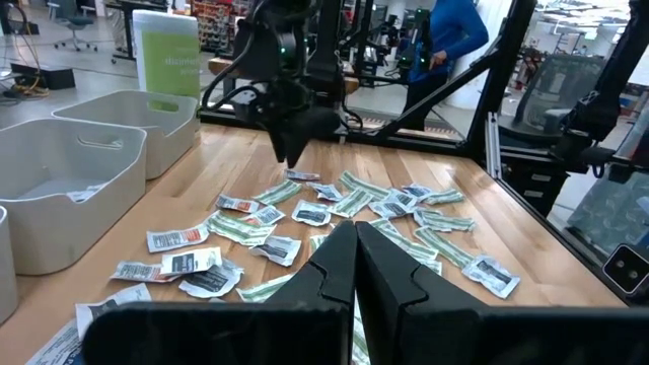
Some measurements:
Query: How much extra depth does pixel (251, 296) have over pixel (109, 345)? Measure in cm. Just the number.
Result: 26.7
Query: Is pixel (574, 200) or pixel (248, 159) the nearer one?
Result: pixel (248, 159)
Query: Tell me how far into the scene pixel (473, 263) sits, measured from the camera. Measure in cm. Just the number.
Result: 39.1
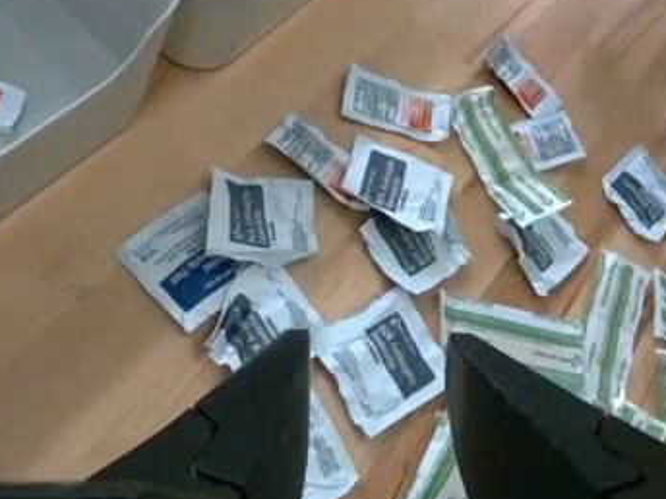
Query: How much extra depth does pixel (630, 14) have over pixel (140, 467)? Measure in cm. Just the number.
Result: 39.1
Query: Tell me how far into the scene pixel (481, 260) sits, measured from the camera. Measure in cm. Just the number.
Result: 33.1
